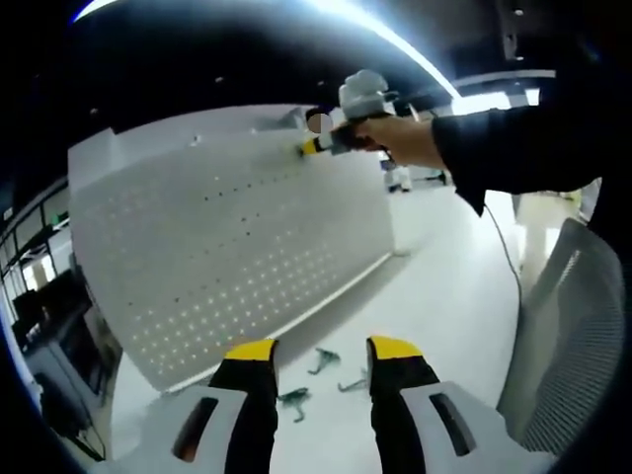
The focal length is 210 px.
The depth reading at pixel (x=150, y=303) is 9.1 in.
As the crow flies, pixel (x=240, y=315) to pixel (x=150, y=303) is 6.2 in.
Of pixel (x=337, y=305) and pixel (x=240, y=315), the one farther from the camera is pixel (x=337, y=305).
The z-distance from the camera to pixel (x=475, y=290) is 12.5 in.
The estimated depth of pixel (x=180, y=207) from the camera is 10.2 in.
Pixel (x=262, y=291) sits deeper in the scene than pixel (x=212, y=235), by 2.3 in.
